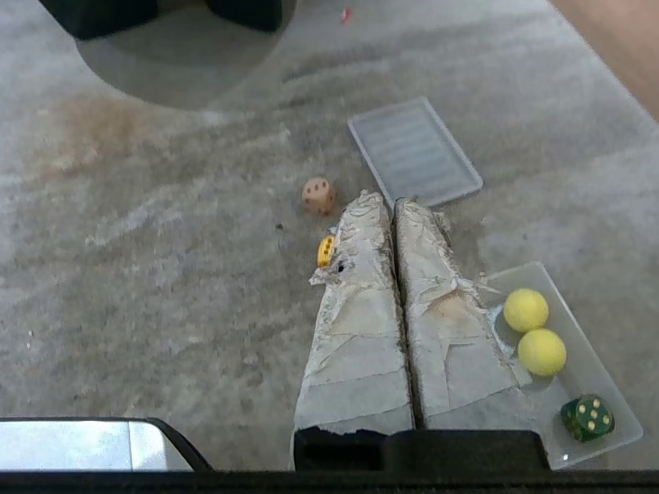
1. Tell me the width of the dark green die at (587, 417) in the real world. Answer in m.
0.062 m
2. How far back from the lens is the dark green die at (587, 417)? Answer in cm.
61.1 cm
